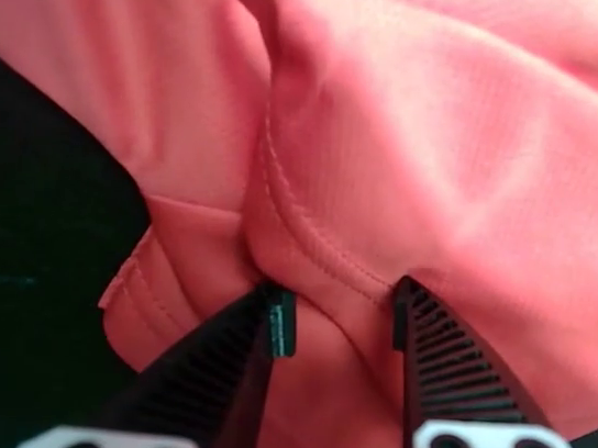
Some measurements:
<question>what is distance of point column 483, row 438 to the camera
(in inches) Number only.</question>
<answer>3.0</answer>
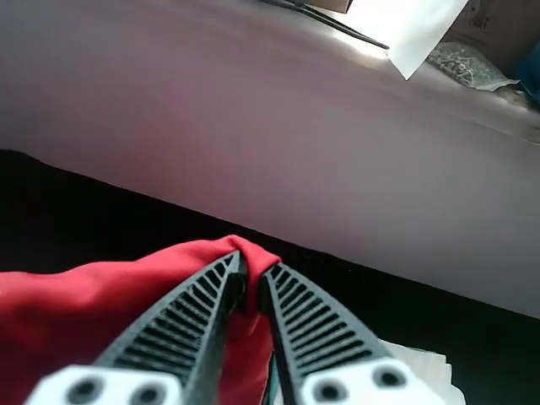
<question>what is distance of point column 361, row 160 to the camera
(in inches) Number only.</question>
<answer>16.5</answer>
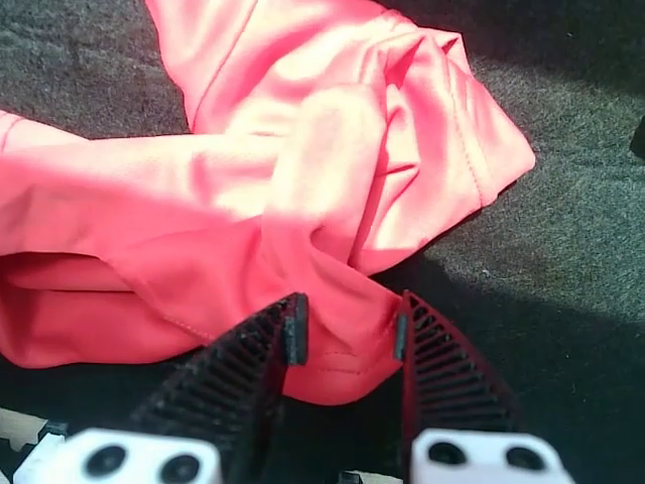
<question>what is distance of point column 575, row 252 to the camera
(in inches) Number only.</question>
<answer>8.7</answer>
